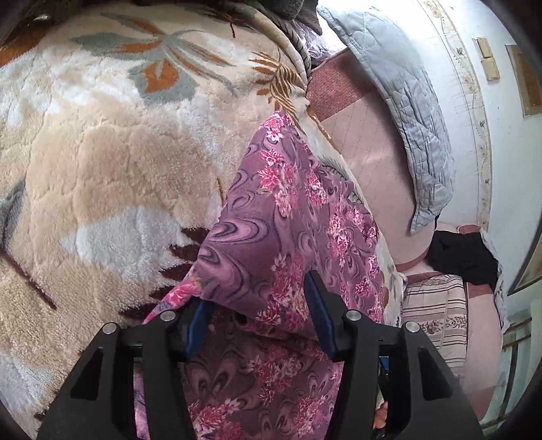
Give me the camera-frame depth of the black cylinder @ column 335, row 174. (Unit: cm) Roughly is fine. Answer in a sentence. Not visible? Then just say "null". null
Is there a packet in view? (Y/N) N
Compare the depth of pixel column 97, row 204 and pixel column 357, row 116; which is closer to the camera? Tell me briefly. Looks like pixel column 97, row 204.
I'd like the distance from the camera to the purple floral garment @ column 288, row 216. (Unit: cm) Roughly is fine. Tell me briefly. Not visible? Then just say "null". 15 centimetres, roughly.
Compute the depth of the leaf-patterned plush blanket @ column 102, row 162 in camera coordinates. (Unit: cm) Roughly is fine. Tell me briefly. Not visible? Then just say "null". Approximately 7 centimetres.
